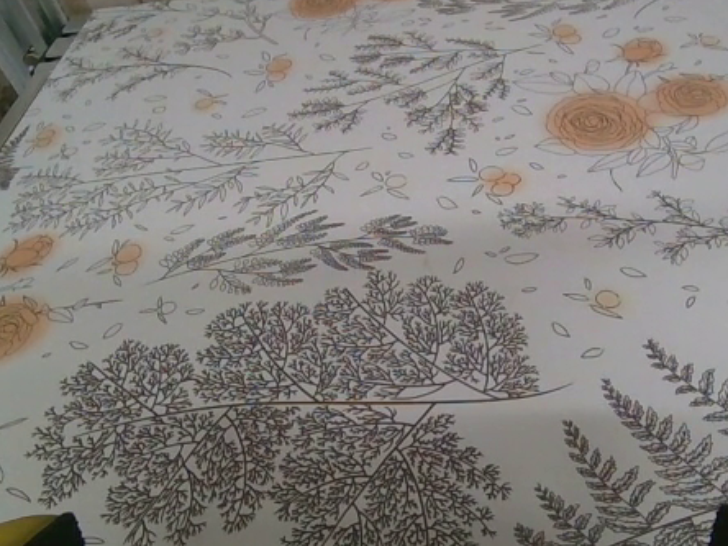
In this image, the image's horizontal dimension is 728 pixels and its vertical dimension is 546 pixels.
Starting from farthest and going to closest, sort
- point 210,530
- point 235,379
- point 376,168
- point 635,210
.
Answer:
point 376,168 → point 635,210 → point 235,379 → point 210,530

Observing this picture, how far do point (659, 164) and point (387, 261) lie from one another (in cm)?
10.9

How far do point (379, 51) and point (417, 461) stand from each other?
0.720 ft

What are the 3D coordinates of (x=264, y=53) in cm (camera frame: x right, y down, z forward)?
(-5.1, -11.4, 33.9)

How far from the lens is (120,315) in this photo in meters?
0.230

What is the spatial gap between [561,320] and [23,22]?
1.351 feet

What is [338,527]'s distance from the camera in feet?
0.544

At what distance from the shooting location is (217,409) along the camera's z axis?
19.6 cm

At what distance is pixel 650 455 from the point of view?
0.165 meters

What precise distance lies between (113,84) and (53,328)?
0.538 feet

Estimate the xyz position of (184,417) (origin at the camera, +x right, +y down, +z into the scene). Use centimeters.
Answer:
(-5.5, 4.5, 19.7)

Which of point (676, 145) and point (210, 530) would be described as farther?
point (676, 145)

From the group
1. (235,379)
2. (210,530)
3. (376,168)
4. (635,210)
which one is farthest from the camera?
(376,168)

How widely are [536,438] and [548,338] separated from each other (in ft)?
0.113

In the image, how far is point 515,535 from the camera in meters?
0.157

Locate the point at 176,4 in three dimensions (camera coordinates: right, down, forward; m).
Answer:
(-0.113, -0.161, 0.394)

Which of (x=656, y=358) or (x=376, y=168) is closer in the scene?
(x=656, y=358)

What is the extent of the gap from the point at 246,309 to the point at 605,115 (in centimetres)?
16.4

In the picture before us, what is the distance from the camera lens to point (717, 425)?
0.547 ft

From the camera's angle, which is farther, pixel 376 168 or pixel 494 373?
pixel 376 168

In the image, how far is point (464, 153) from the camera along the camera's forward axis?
259 mm

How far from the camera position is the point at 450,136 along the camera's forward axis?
26.8cm

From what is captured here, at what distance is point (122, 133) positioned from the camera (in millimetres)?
309
